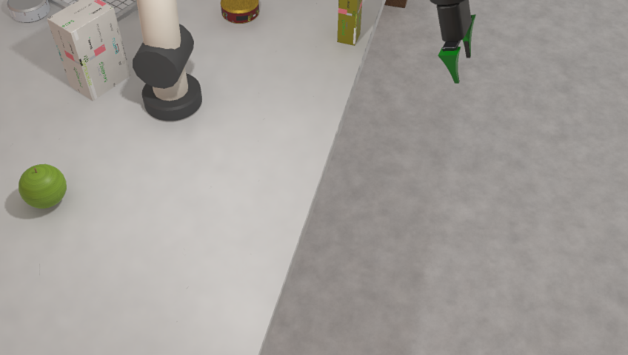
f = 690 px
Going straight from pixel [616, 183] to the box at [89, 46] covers 1.77 m.
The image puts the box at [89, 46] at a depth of 1.29 m.
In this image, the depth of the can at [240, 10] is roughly 1.51 m.
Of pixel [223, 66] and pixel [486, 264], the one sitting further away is pixel [486, 264].
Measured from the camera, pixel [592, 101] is 2.56 m away.
